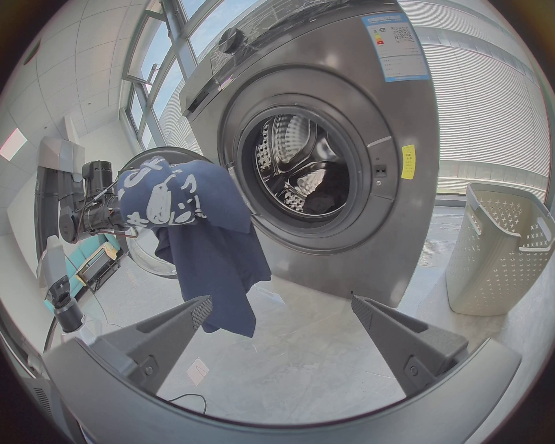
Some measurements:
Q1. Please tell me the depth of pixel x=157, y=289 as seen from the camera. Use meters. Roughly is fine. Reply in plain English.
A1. Pixel x=157, y=289 is at a depth of 0.91 meters.

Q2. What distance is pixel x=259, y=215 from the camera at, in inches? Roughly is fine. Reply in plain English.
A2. Relative to the camera, pixel x=259, y=215 sits at a depth of 19 inches.

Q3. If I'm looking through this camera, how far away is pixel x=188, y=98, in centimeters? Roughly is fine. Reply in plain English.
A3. The depth of pixel x=188, y=98 is 32 centimeters.

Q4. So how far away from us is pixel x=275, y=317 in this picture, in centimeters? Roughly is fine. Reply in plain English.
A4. Pixel x=275, y=317 appears at a camera distance of 53 centimeters.

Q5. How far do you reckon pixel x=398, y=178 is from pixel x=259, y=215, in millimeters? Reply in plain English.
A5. The distance from pixel x=398, y=178 to pixel x=259, y=215 is 393 millimeters.

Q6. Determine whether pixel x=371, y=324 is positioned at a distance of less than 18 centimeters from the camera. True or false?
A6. True.

